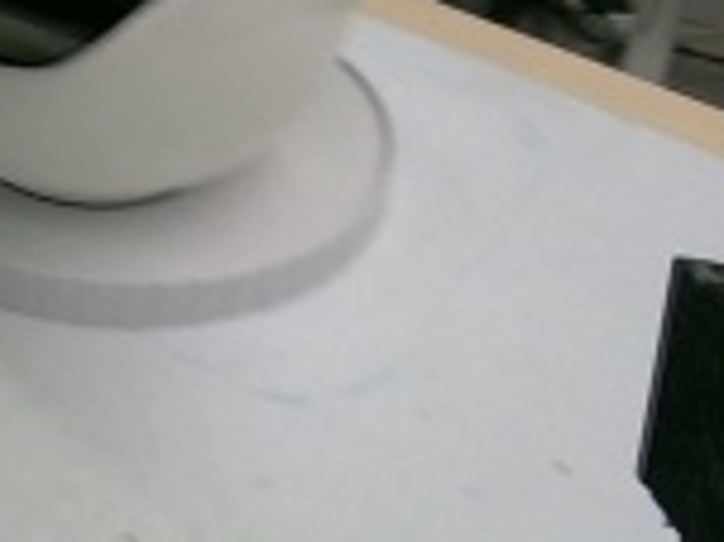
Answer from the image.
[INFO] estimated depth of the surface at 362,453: 0.249 metres
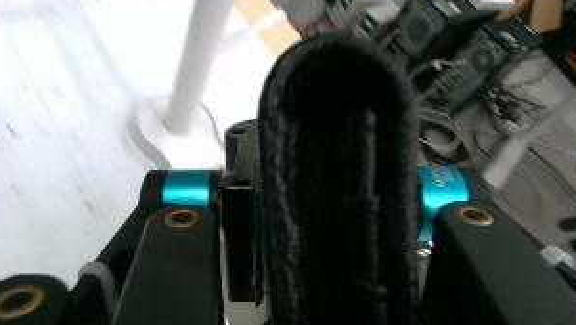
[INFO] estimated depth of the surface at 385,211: 0.067 metres
